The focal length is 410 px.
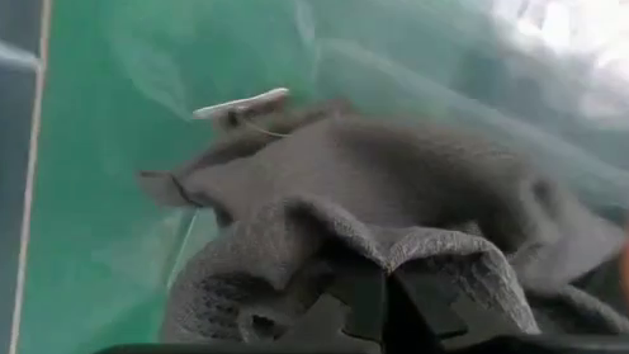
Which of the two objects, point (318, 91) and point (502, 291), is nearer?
point (502, 291)

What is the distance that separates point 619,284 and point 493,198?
4.15 inches

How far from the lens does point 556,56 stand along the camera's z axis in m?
0.226

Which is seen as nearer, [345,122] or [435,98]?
[345,122]

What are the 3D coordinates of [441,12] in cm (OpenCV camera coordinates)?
(7.2, -9.3, 22.8)

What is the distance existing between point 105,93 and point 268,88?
0.092 m

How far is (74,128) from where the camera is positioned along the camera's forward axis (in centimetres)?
24.1

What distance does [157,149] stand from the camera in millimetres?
239

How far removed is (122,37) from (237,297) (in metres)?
0.194

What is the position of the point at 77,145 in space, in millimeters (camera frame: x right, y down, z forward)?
(-134, -18, 242)

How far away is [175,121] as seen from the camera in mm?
238

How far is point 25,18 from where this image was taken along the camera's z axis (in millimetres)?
240

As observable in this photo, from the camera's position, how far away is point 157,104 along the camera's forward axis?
23.8cm

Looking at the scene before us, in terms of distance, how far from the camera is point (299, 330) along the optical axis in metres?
0.061

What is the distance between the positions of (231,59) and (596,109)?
21.0 cm

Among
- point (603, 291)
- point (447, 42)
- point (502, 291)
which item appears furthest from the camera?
point (447, 42)

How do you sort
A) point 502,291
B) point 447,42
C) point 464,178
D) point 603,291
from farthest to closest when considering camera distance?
point 447,42, point 603,291, point 464,178, point 502,291

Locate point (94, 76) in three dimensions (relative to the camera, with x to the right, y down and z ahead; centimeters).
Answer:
(-12.3, -5.6, 23.9)

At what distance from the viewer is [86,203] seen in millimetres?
244

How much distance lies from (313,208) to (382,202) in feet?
0.154

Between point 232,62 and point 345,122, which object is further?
point 232,62

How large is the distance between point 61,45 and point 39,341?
17.4 centimetres

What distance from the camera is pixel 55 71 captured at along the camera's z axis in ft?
0.788
